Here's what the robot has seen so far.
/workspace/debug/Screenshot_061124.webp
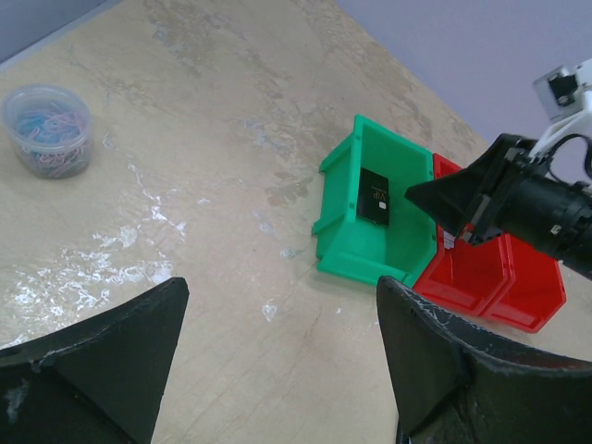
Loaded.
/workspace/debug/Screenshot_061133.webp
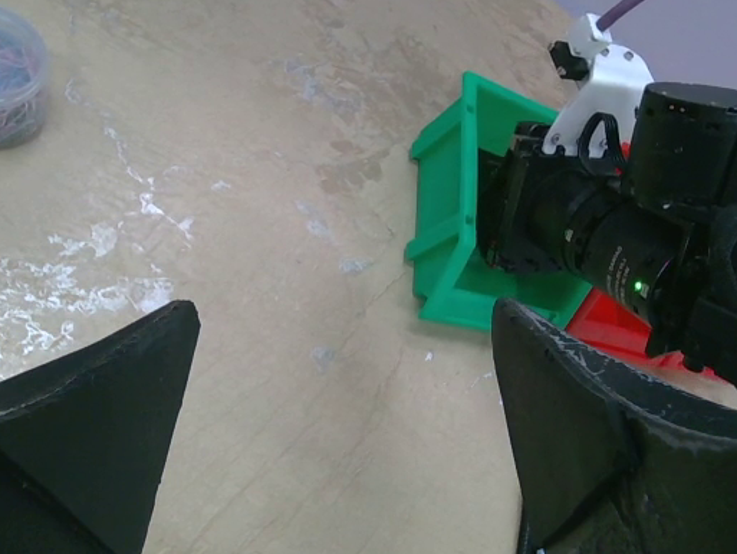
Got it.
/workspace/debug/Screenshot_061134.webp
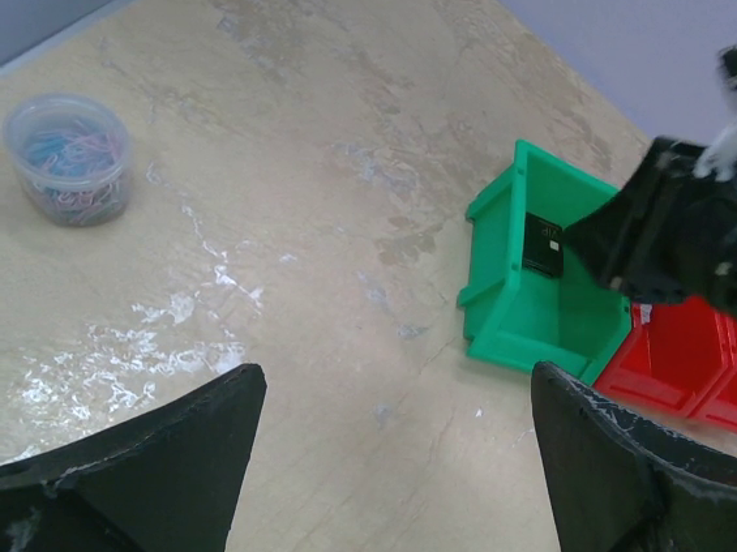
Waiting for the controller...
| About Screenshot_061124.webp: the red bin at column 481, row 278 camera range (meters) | 0.46 |
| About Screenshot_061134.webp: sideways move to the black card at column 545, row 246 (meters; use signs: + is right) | 0.13 |
